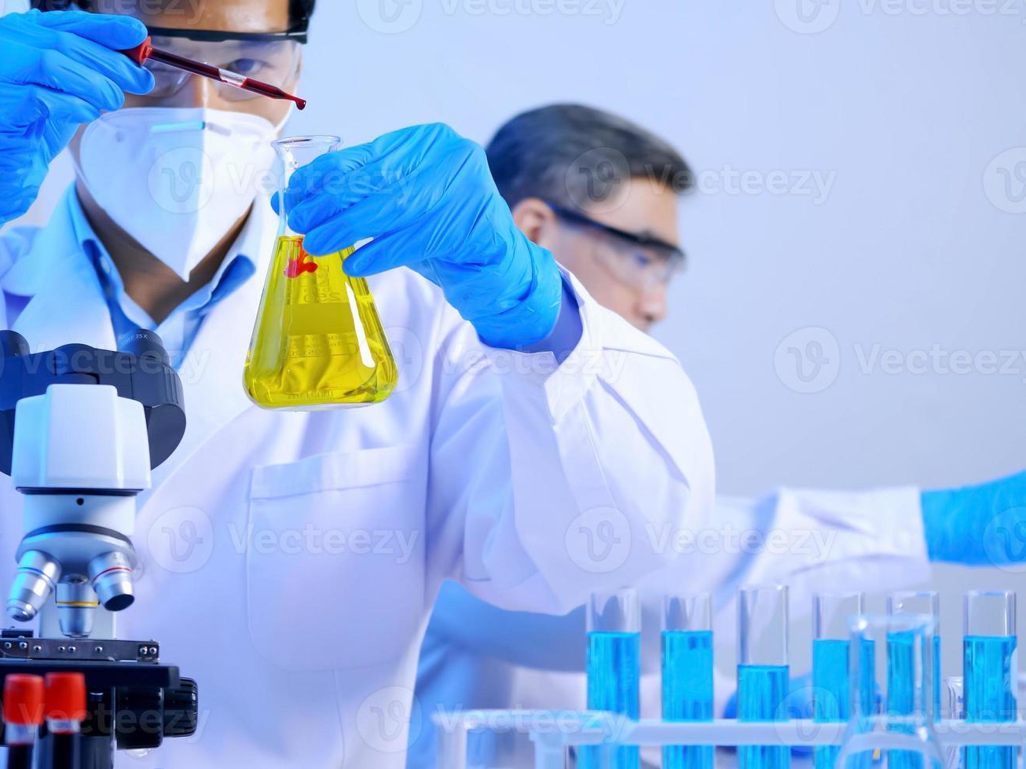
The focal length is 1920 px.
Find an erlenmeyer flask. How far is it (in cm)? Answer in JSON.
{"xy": [313, 320], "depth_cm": 105.7}
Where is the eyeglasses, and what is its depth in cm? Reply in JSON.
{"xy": [229, 56], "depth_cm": 122.8}
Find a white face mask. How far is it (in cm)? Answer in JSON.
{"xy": [177, 175], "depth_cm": 124.6}
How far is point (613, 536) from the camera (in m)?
1.184
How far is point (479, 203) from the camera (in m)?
1.096
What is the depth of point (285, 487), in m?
1.258
